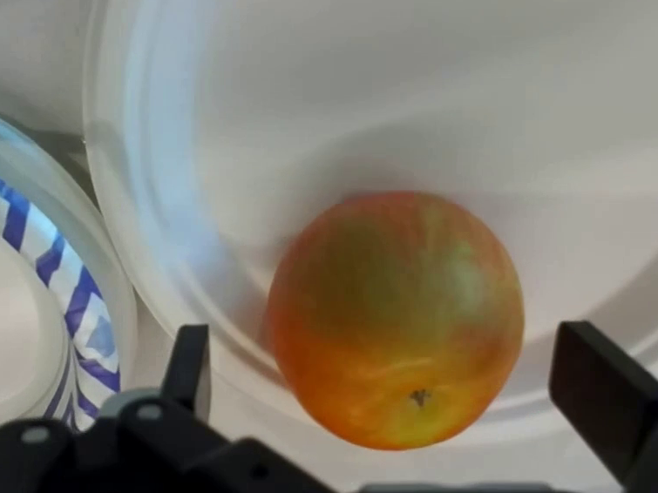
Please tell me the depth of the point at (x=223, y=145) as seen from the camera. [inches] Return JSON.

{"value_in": 8}

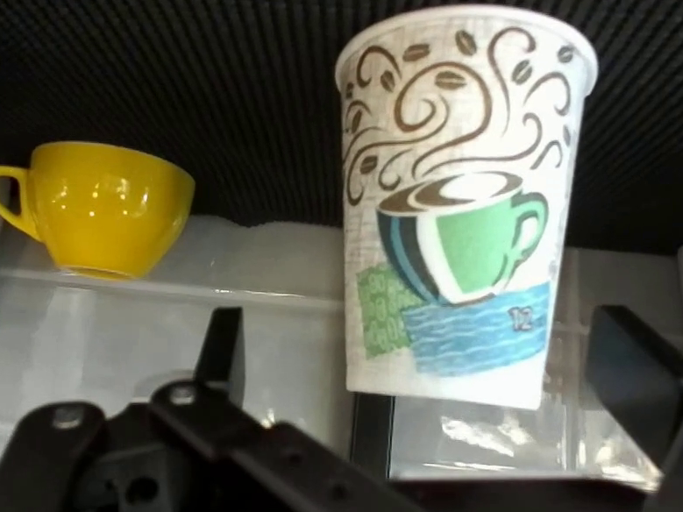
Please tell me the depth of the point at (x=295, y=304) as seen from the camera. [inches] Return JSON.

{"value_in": 17}

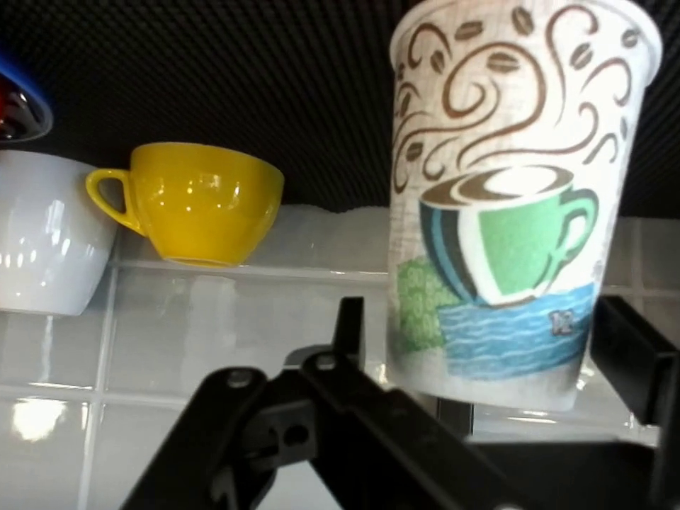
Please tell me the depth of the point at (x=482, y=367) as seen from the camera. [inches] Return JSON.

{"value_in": 5}

